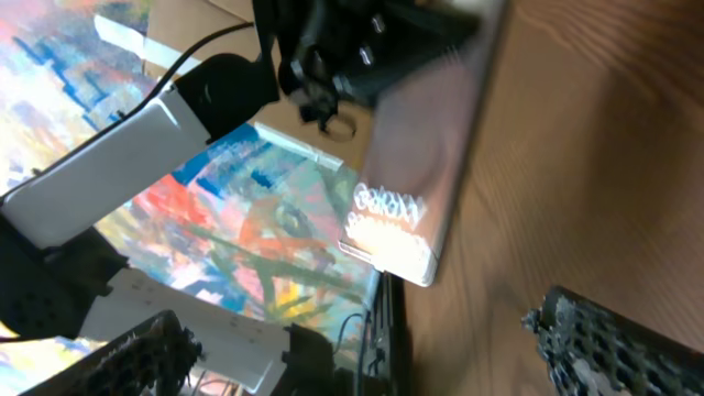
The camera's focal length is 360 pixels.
**i need the depth for the spot at (x=263, y=162)
Answer in a sentence.**
The camera is separated from the spot at (x=263, y=162) by 0.952 meters.

**Estimate the camera's range to the spot at (x=308, y=321). Answer in a sentence.**
The spot at (x=308, y=321) is at a depth of 1.387 meters.

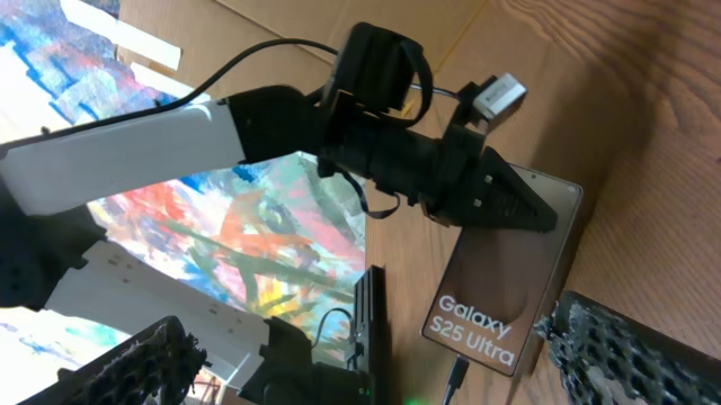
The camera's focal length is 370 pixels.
**i need the depth for the spot at (x=94, y=133)
Answer in a sentence.**
The camera is separated from the spot at (x=94, y=133) by 0.272 meters.

**Estimate the camera's range to the spot at (x=428, y=47). Answer in a sentence.**
The spot at (x=428, y=47) is at a depth of 0.745 meters.

